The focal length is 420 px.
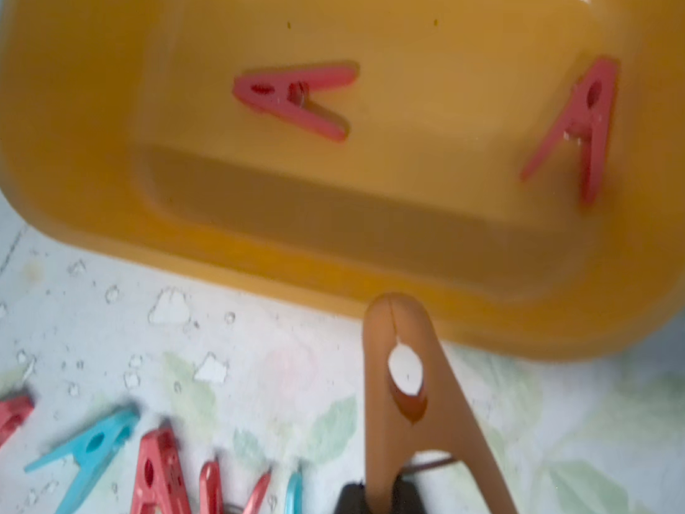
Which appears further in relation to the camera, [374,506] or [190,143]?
[190,143]

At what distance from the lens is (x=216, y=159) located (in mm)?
212

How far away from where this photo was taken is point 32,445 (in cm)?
22.3

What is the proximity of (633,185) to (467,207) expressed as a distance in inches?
2.60

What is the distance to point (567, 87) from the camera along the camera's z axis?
0.18 meters

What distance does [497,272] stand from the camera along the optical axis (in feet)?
0.60

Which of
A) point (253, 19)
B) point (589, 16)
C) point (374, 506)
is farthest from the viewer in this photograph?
point (253, 19)

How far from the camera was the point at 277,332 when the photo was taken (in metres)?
0.20

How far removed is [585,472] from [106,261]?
0.24 m

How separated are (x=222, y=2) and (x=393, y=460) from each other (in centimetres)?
21.7

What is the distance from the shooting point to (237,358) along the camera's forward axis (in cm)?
20.6

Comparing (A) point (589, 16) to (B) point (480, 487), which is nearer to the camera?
(B) point (480, 487)

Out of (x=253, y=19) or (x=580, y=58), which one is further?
(x=253, y=19)

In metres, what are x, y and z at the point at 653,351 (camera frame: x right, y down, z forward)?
(0.133, 0.038, 0.171)

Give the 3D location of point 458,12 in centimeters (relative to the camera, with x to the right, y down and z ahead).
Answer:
(5.5, -10.7, 19.5)

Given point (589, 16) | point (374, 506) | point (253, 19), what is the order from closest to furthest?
1. point (374, 506)
2. point (589, 16)
3. point (253, 19)

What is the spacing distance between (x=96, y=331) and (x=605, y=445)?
9.64 inches

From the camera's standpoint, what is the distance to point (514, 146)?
18.6 centimetres

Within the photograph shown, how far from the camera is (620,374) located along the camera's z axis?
0.17 metres

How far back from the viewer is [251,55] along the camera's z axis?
0.696 feet

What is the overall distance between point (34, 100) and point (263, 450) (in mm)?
166

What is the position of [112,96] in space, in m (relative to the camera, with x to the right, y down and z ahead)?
(-0.107, -0.070, 0.205)

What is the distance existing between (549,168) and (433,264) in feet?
0.21
